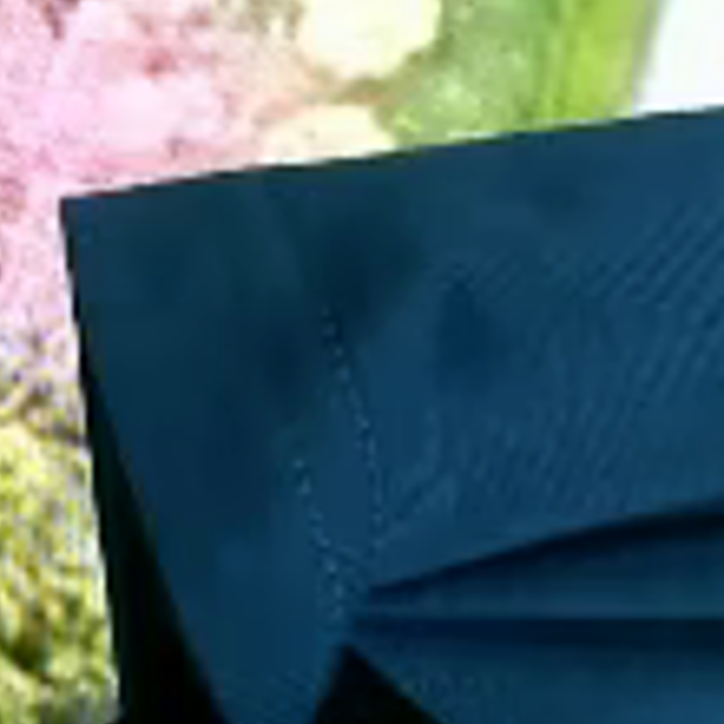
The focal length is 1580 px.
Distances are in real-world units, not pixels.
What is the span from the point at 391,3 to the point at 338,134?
0.047 feet

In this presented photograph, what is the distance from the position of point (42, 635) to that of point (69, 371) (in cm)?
3.1

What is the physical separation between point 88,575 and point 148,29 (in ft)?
0.198

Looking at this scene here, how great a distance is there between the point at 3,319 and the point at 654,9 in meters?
0.077

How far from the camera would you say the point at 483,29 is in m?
0.169

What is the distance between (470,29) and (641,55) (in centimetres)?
1.9

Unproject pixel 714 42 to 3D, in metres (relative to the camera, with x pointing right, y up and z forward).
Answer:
(0.038, 0.034, 0.174)

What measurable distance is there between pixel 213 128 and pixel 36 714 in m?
0.070

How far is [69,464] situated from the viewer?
17.2 centimetres

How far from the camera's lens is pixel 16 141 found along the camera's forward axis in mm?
163

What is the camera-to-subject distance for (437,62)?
168 mm

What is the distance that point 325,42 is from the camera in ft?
0.544

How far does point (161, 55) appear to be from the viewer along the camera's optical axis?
0.163 meters

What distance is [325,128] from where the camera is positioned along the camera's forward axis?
168 millimetres

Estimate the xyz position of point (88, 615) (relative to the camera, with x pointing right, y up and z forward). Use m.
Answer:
(-0.031, -0.029, 0.177)

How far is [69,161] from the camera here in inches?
6.46

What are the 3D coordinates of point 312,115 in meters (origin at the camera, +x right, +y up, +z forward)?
(-0.005, 0.026, 0.167)

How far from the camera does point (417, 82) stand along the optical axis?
0.169m
